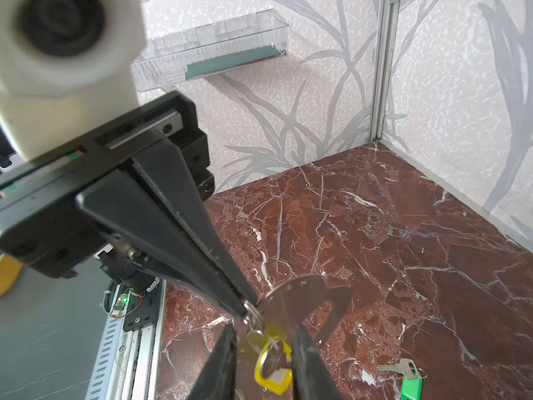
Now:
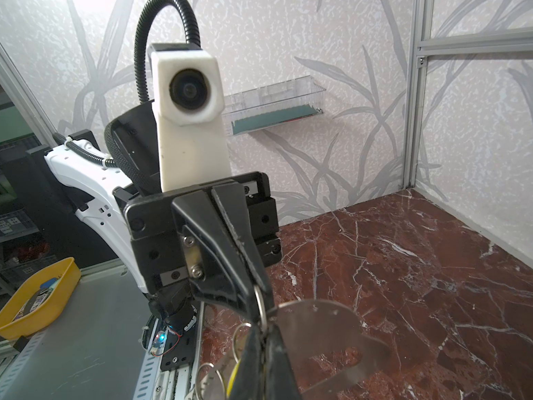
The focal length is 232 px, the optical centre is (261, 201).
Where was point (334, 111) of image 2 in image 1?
[300, 54]
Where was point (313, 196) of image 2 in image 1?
[281, 151]
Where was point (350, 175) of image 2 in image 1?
[318, 128]
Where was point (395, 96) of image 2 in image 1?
[365, 37]
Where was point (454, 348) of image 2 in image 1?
[401, 288]
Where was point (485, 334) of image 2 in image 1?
[429, 274]
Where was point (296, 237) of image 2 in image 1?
[263, 193]
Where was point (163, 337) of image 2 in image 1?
[125, 299]
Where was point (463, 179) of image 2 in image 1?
[426, 129]
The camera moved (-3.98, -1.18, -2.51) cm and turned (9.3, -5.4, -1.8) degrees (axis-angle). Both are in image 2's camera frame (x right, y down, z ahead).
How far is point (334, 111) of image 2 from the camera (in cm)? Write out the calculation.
Match in image 1: (300, 54)
Lens distortion: small, but non-square pixels can throw off triangulation
Depth: about 70.5 cm
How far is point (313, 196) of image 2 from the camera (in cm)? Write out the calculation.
Match in image 1: (281, 151)
Lens distortion: small
Without the rotation = (281, 151) rotated by (-9.3, 5.4, 1.8) degrees = (304, 190)
Disparity in x = 304 - 313 = -9 px, too small to triangulate
Depth: about 82.6 cm
